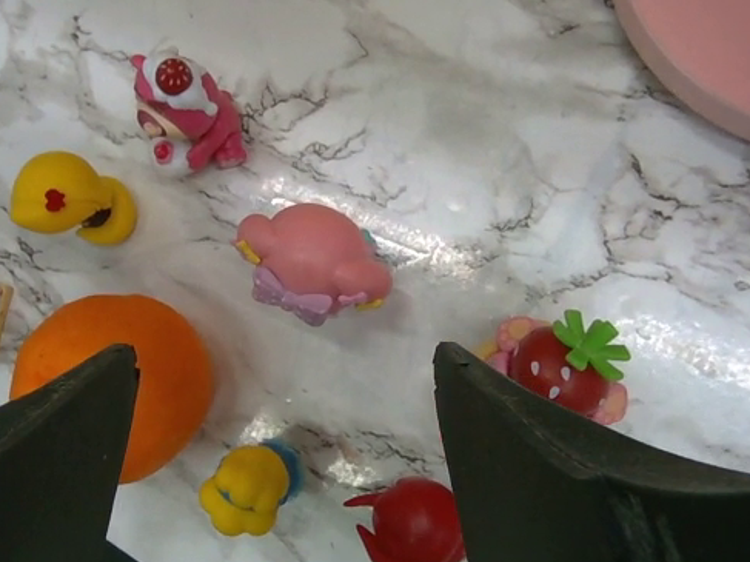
Question: Rotate the picture 270 degrees clockwise. Does the yellow duck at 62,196 end up above or below the red toy at 415,547?
Answer: Below

Question: From the camera's view, which way should the gripper move to reach the yellow duck: right or left?
Answer: Left

Question: If a bug swapped left and right in a detector, which object would it wrongly call the left one, the yellow toy at 257,478 or the red toy at 415,547?
Answer: The red toy

Question: Scanning this photo from bottom to top, which do you reach first, the red toy at 415,547 or the yellow duck?
Answer: The red toy

